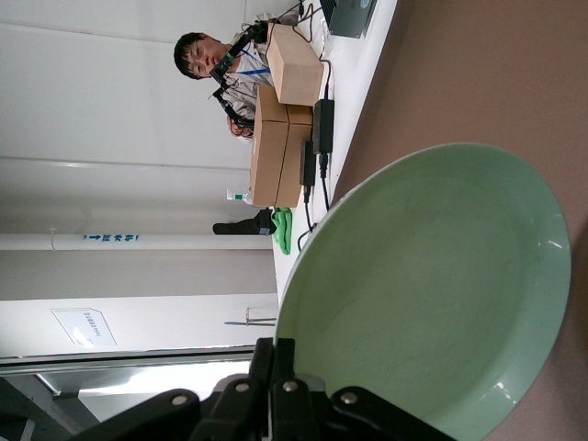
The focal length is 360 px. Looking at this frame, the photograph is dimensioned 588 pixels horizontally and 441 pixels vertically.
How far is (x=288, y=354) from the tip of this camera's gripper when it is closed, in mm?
23

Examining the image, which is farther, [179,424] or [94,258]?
[94,258]

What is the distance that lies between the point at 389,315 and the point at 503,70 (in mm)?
218

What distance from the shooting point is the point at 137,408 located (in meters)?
0.11

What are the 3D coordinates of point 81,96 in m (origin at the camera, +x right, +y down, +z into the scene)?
(-1.284, -0.760, 2.100)

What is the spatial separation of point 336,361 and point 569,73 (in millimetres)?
224

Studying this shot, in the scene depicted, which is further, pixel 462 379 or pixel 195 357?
pixel 195 357

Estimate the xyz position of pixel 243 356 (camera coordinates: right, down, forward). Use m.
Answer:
(-0.187, 0.465, 1.256)

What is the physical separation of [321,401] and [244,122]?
1.43m

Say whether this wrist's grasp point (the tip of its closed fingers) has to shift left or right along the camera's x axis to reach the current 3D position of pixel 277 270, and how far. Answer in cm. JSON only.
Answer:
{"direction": "left", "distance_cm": 6.3}

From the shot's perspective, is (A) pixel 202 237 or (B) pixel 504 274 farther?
(A) pixel 202 237

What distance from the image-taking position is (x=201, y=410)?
111 millimetres

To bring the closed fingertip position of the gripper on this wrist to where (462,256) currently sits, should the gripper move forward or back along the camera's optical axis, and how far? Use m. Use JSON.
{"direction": "forward", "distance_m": 0.019}

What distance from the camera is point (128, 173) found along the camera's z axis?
8.108ft

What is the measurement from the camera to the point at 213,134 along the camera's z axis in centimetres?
235.5

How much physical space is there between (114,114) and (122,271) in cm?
109.8

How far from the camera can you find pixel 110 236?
8.859ft

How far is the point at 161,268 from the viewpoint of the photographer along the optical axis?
2631 mm

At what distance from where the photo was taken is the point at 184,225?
2.83 m

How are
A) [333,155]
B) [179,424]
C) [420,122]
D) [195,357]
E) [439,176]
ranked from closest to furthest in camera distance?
[179,424], [439,176], [420,122], [333,155], [195,357]

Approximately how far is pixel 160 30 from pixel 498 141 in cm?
210.4

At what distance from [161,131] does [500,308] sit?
241.5 centimetres

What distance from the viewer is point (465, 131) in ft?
1.03

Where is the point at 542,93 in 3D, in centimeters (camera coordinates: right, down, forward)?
(16.5, -8.8, 23.6)

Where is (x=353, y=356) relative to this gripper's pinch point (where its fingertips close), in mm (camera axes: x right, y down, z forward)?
(39, 5, 15)

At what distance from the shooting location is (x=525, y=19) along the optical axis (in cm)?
25.1

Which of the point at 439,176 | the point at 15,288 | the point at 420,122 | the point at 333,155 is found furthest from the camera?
the point at 15,288
